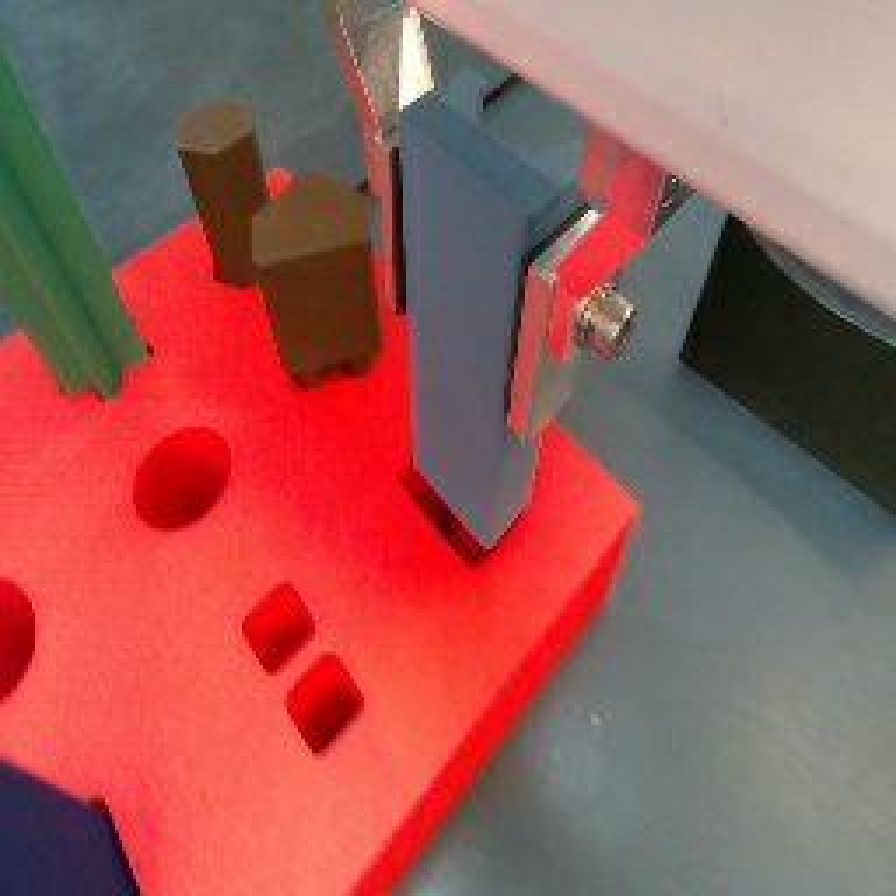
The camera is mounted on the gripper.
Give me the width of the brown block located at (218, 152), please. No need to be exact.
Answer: 0.03 metres
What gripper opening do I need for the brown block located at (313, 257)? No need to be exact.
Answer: roughly 0.04 metres
